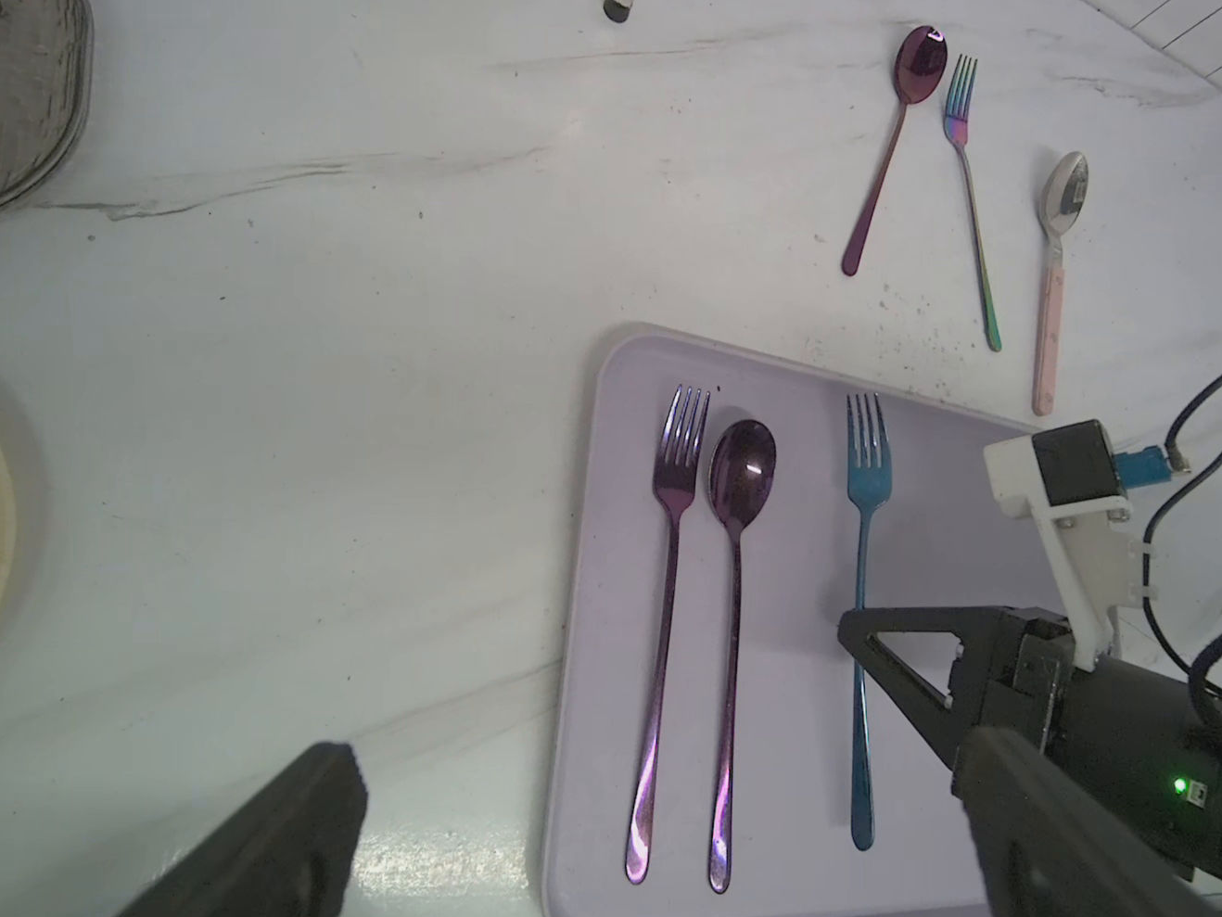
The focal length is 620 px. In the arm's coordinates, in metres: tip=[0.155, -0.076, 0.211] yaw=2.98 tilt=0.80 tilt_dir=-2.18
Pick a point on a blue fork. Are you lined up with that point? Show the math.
Blue fork: at (870, 451)
Going straight down, the gripper lands at: (439, 631)
Error right in the picture ≈ 0.245 m
Error up in the picture ≈ 0.089 m
Picture right, in the arm's axes = (cos(yaw), sin(yaw)) = (cos(2.98), sin(2.98)) = (-0.987, 0.161)
Picture up, in the arm's axes = (-sin(yaw), cos(yaw)) = (-0.161, -0.987)
Move = error right · picture right + error up · picture up = 0.245 · (-0.987, 0.161) + 0.089 · (-0.161, -0.987) = (-0.256, -0.048) m
Target = tip + move = (0.155, -0.076) + (-0.256, -0.048) = (-0.101, -0.124) m
Length of the move = √((-0.256)² + (-0.048)²) = 0.260 m
Lined up (within 0.02 m)? 0.260 ≥ 0.02, so no
